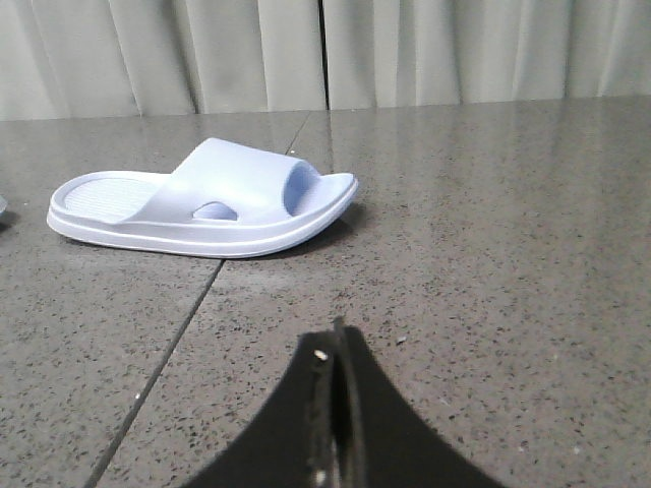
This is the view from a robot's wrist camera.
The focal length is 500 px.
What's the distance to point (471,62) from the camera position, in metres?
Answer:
0.703m
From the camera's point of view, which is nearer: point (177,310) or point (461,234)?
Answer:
point (177,310)
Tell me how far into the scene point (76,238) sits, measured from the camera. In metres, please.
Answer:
0.378m
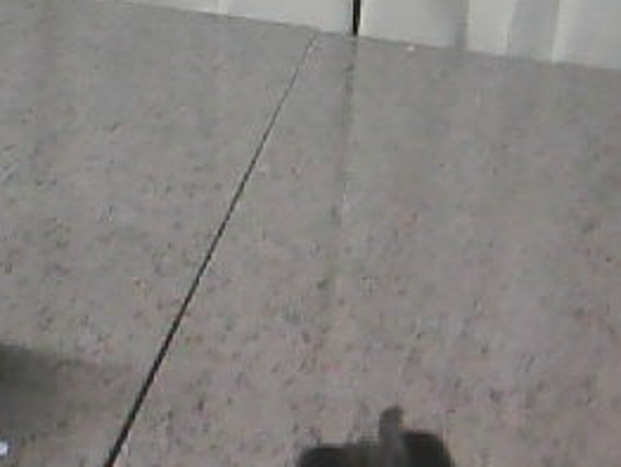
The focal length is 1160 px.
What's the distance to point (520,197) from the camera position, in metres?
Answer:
0.574m
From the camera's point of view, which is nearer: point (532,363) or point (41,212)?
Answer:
point (532,363)
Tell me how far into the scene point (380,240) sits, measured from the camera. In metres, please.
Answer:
0.527m
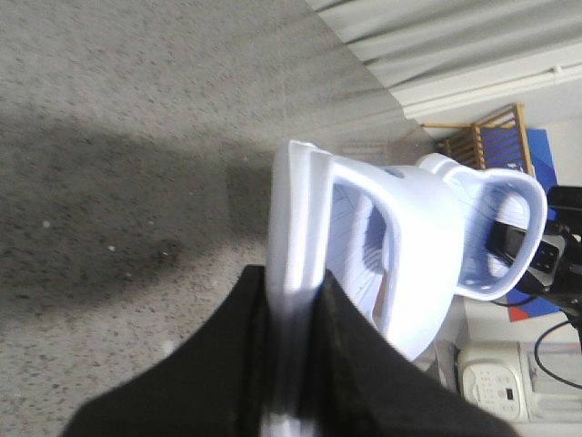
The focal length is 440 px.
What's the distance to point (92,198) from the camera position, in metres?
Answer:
0.280m
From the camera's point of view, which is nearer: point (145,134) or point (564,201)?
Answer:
point (145,134)
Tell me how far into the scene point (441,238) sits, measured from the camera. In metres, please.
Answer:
0.181m
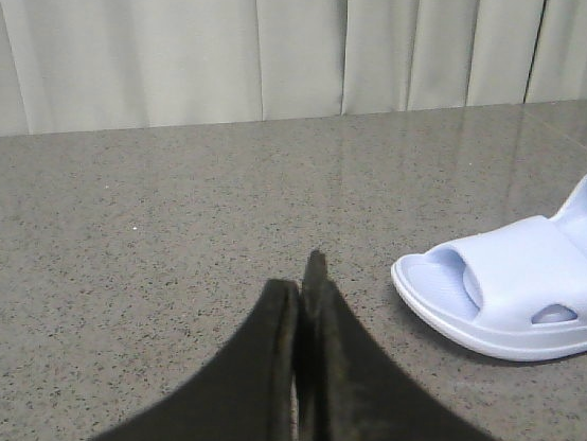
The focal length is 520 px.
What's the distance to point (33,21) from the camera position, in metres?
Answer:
0.643m
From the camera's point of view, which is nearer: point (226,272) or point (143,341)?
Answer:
point (143,341)
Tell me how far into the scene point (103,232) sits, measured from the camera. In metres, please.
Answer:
0.497m
